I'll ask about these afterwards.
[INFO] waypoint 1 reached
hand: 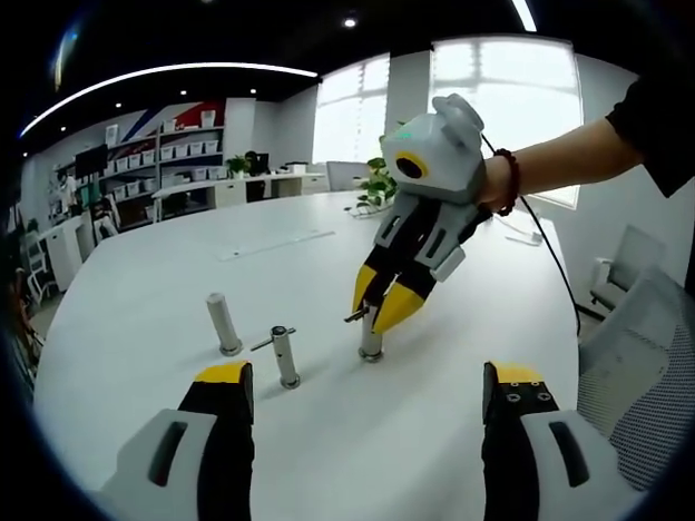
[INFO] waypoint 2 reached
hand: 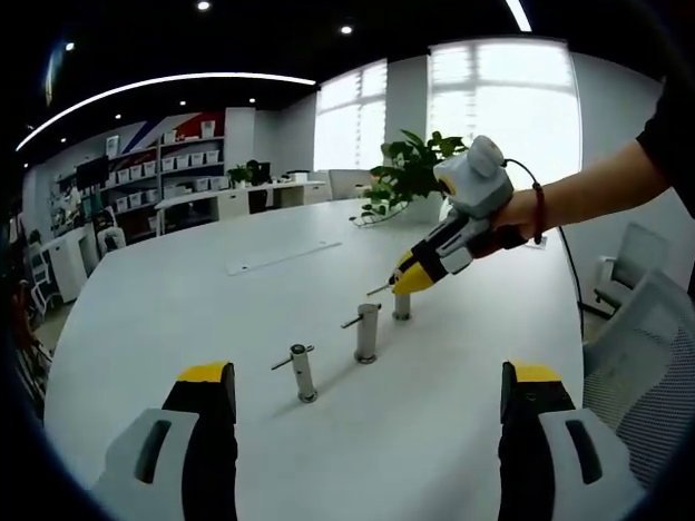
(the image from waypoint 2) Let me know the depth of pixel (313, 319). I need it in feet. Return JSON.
{"result_ft": 1.0}

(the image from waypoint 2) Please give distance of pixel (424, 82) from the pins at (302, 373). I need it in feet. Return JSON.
{"result_ft": 10.7}

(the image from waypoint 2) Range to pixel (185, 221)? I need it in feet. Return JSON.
{"result_ft": 10.9}

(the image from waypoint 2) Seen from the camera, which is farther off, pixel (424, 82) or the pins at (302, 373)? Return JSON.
{"result": "pixel (424, 82)"}

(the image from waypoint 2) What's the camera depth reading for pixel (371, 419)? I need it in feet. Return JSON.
{"result_ft": 0.6}

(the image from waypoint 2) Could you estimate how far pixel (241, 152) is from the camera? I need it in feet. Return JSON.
{"result_ft": 15.2}

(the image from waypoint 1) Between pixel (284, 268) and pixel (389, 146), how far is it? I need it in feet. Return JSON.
{"result_ft": 1.0}

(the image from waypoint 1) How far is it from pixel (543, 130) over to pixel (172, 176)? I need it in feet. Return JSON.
{"result_ft": 19.3}

